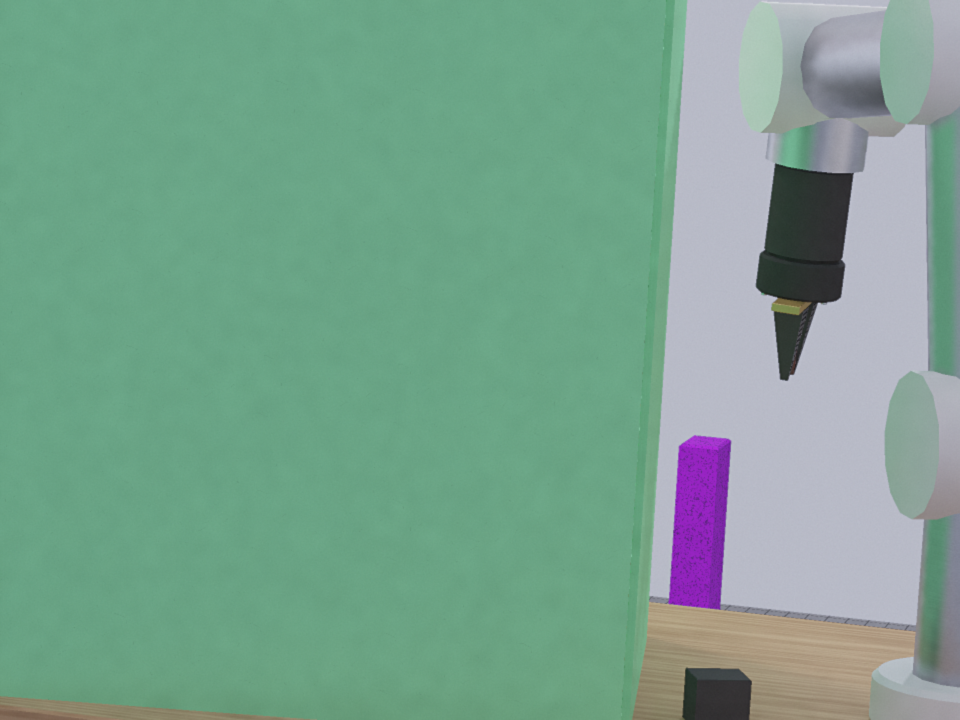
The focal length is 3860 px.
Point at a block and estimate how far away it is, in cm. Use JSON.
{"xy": [716, 694], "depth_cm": 249.0}
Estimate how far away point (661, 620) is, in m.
2.822
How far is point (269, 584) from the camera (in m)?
2.451
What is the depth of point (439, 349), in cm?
242.1
